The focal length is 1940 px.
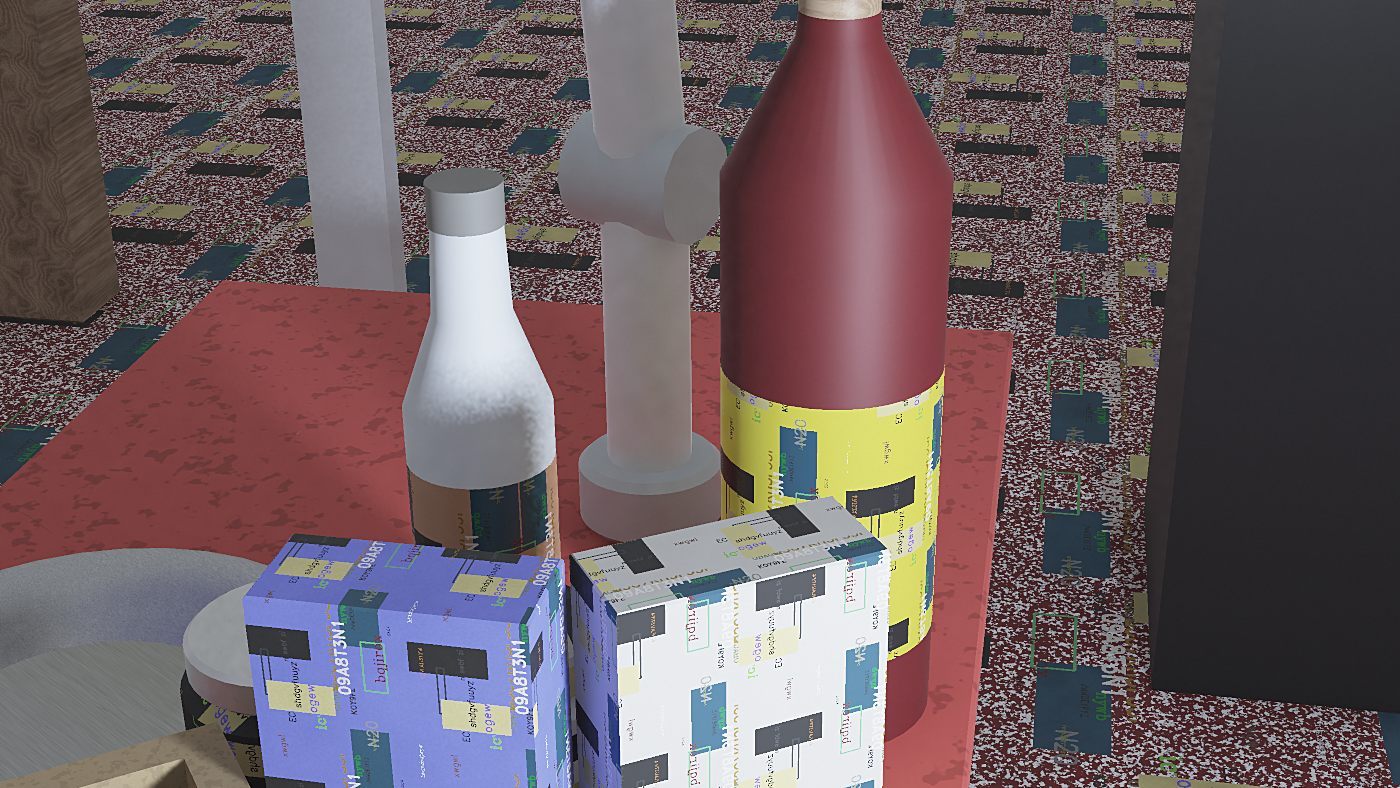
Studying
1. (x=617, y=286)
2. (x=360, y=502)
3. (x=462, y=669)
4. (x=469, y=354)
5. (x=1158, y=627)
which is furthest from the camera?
(x=1158, y=627)

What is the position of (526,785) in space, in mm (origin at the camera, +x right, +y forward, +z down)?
(-49, 551, 111)

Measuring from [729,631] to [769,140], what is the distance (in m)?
0.214

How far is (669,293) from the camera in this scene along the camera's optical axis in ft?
2.950

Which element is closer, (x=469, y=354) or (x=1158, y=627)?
(x=469, y=354)

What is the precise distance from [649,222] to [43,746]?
339 millimetres

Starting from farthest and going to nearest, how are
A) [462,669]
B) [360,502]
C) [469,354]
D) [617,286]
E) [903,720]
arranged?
[360,502], [617,286], [903,720], [469,354], [462,669]

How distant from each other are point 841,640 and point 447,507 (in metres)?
0.230

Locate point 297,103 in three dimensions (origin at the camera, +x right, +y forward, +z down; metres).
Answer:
(-0.763, 3.673, -0.550)

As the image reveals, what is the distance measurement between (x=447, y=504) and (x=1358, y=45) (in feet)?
3.605

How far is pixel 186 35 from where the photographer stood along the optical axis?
4.124m

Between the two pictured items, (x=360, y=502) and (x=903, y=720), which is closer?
(x=903, y=720)

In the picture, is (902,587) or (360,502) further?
(360,502)

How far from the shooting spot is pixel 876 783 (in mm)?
610

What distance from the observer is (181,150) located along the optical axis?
342.4 cm

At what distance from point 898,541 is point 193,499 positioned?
1.341 ft

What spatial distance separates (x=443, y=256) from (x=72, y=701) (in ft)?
0.865

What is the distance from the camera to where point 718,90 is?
12.223 feet

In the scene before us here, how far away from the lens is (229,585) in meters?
0.877

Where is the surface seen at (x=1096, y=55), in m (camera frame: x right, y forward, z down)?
(0.802, 3.923, -0.685)

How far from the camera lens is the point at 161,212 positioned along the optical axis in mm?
3137

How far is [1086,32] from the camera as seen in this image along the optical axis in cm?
408.3

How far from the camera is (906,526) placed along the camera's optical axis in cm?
75.6
